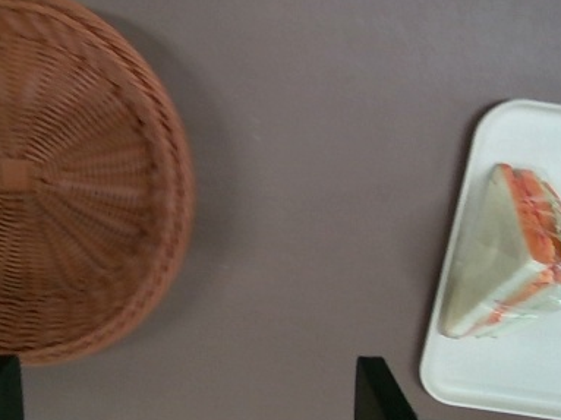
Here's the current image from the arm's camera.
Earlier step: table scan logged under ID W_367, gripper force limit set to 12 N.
Give me the side offset to the round reddish-brown wicker basket at (5, 166), measured from the fingertips. (Unit: inches) No need to be exact.
Answer: 7in to the left
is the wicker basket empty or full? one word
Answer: Empty
For the hand to aim right at the round reddish-brown wicker basket at (5, 166), up or down according to its camera?
Answer: up
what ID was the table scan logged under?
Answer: W_367
Would you say the sandwich at (517, 253) is left or right of the gripper?
Answer: right
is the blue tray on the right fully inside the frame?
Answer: The tray is white, not blue, and it's cut off by the right edge of the frame.
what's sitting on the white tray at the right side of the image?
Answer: a wrapped sandwich wedge
